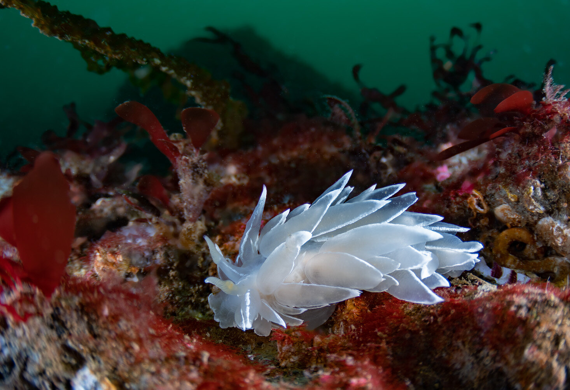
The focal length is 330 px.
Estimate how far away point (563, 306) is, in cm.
7.6
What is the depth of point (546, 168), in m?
0.123
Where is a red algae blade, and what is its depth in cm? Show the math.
Position in the image: (44, 223)
Opposite edges: (43, 153), (46, 294)
Size in pixels = sqrt((46 - 43)^2 + (294 - 153)^2) = 141 px
True size ≈ 3.8 cm
Depth = focal length * true size / size in pixels = 330 * 3.8 / 141 = 8.9 cm
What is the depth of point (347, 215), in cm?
10.5
